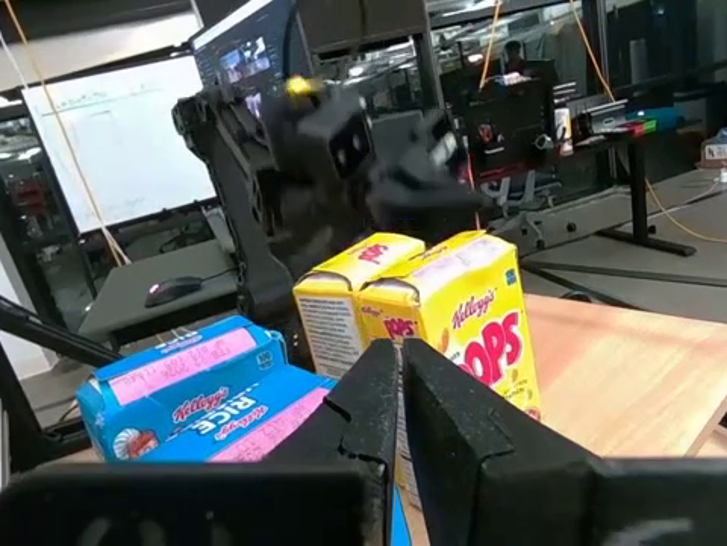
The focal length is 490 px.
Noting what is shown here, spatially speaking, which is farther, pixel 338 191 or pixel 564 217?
pixel 564 217

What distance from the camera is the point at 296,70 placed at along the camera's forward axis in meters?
1.152

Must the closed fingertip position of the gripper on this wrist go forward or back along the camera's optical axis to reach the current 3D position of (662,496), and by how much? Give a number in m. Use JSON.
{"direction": "back", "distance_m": 0.075}

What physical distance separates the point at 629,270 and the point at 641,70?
2733 mm

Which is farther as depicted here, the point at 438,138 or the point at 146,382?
the point at 438,138

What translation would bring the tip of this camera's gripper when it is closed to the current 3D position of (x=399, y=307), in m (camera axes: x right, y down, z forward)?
(0.006, -0.004, 0.099)

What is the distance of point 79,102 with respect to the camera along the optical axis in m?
3.246

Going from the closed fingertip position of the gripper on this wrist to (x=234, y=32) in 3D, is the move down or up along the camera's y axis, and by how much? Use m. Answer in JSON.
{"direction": "up", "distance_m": 0.655}

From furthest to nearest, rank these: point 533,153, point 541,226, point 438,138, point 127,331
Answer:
point 541,226
point 533,153
point 127,331
point 438,138

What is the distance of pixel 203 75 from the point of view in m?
1.503

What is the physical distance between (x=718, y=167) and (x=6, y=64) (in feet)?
19.152

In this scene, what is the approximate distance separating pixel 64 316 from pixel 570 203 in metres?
4.300

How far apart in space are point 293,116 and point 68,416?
0.648m

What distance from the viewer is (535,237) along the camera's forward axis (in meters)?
3.650

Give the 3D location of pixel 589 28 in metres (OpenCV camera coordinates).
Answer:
(1.983, -2.143, 4.284)

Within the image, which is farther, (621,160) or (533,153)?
(621,160)

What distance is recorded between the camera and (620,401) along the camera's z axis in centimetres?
30.3

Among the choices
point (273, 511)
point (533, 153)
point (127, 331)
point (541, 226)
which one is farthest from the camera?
point (541, 226)

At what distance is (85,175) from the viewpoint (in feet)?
10.933

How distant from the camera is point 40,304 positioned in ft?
11.827

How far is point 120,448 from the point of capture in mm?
172

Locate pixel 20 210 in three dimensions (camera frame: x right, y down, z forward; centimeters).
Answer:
(-245.1, -44.9, 344.6)

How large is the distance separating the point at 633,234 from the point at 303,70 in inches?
118.45

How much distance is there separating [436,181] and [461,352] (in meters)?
0.168

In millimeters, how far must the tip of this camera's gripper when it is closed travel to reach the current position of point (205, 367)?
108

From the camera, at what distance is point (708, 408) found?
28.0 centimetres

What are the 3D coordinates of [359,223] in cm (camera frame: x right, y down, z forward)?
(-0.3, -3.7, 36.8)
